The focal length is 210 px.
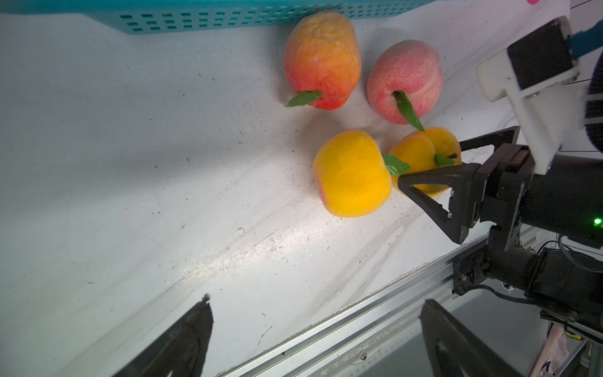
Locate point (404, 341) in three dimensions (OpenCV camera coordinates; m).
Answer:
(0.151, 0.228, 0.337)

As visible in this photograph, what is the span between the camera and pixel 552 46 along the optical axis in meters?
0.13

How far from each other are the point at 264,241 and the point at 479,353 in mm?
186

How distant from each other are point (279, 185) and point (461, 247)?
34.7 centimetres

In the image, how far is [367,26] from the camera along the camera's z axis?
235 millimetres

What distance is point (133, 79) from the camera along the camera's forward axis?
0.16 m

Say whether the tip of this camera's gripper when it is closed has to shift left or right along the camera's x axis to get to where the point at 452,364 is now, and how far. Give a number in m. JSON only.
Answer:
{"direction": "right", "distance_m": 0.048}

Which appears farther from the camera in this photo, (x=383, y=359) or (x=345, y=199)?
(x=383, y=359)

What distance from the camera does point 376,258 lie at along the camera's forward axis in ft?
0.95

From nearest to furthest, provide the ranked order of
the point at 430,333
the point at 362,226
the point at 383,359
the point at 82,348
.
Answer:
1. the point at 430,333
2. the point at 82,348
3. the point at 362,226
4. the point at 383,359

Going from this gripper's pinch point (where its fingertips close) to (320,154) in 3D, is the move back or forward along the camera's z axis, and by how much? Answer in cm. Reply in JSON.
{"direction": "forward", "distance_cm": 8.1}

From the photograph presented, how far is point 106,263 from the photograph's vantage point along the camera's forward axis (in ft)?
0.56

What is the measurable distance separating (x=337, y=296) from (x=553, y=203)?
8.62 inches

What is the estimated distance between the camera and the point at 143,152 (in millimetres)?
170

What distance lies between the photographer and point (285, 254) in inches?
9.17

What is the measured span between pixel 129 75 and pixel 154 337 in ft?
0.68

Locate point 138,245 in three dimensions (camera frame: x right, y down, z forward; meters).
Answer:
(-0.143, 0.044, 0.177)

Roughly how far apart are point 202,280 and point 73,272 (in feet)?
0.30

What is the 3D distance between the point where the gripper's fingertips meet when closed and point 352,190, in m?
0.10

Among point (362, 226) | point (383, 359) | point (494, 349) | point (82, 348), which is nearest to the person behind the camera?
point (82, 348)

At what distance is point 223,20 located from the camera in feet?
0.53

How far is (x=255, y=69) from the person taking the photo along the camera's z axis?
19.5cm

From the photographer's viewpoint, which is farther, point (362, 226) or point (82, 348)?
point (362, 226)

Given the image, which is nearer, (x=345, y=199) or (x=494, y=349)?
(x=345, y=199)

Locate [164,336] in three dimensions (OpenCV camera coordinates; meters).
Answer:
(-0.050, 0.048, 0.073)

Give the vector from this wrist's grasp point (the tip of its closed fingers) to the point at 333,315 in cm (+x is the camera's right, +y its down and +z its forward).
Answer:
(3.0, 10.2, 17.6)

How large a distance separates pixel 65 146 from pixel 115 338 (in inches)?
5.90
